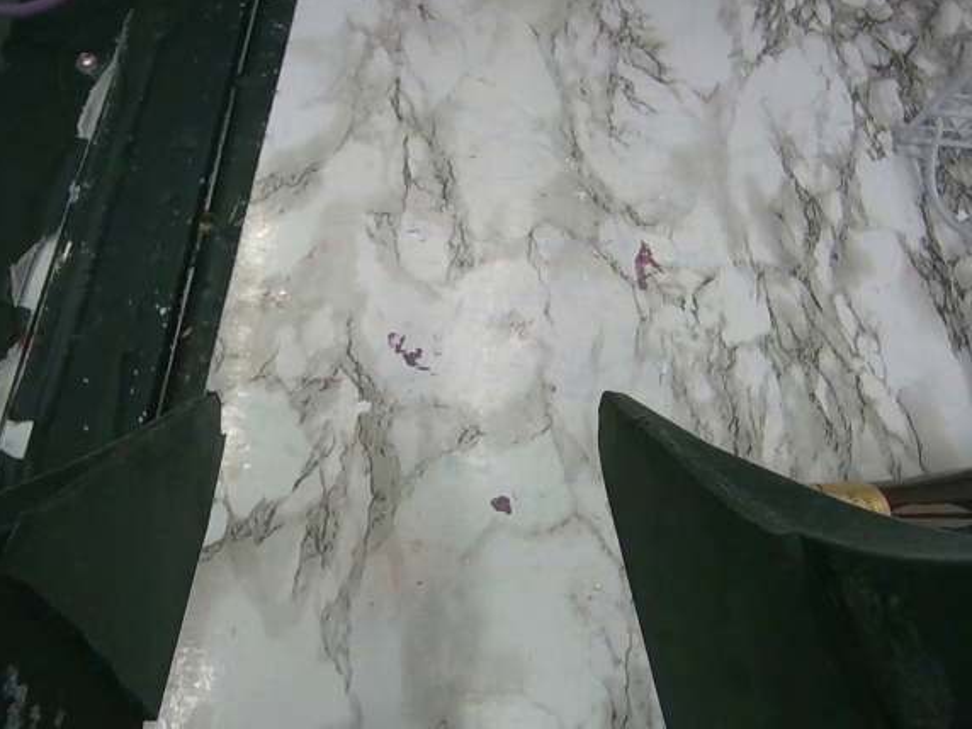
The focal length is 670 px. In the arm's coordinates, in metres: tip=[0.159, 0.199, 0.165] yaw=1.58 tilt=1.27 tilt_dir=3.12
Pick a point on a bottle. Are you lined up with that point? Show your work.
Bottle: pixel (935, 500)
Spot straight below the gripper: (382, 510)
Error right in the picture ≈ 0.224 m
Error up in the picture ≈ -0.001 m
Picture right, in the arm's axes = (cos(yaw), sin(yaw)) = (cos(1.58), sin(1.58)) = (-0.009, 1.000)
Picture up, in the arm's axes = (-sin(yaw), cos(yaw)) = (-1.000, -0.009)
Move = error right × picture right + error up × picture up = 0.224 × (-0.009, 1.000) + (-0.001) × (-1.000, -0.009) = (-0.001, 0.224) m
Goal = tip + move = (0.159, 0.199) + (-0.001, 0.224) = (0.158, 0.423) m
Length of the move = √((-0.001)² + 0.224²) = 0.224 m
Lined up (within 0.02 m)? 0.224 ≥ 0.02, so no
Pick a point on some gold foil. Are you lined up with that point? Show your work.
Gold foil: pixel (864, 491)
Spot straight below the gripper: (382, 510)
Error right in the picture ≈ 0.196 m
Error up in the picture ≈ 0.002 m
Picture right, in the arm's axes = (cos(yaw), sin(yaw)) = (cos(1.58), sin(1.58)) = (-0.009, 1.000)
Picture up, in the arm's axes = (-sin(yaw), cos(yaw)) = (-1.000, -0.009)
Move = error right × picture right + error up × picture up = 0.196 × (-0.009, 1.000) + 0.002 × (-1.000, -0.009) = (-0.004, 0.196) m
Goal = tip + move = (0.159, 0.199) + (-0.004, 0.196) = (0.155, 0.395) m
Length of the move = √((-0.004)² + 0.196²) = 0.196 m
Lined up (within 0.02 m)? 0.196 ≥ 0.02, so no
